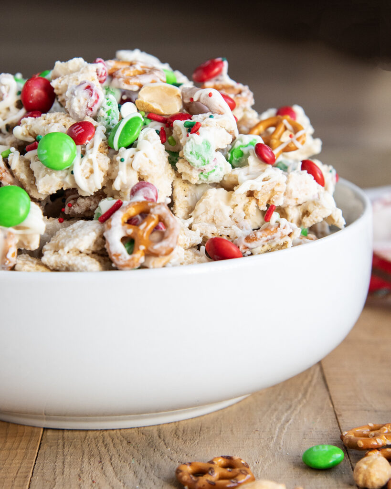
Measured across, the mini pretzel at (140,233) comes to 0.024 m.
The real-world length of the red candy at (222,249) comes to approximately 0.013 m.
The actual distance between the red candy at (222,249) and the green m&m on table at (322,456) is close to 0.078 m.
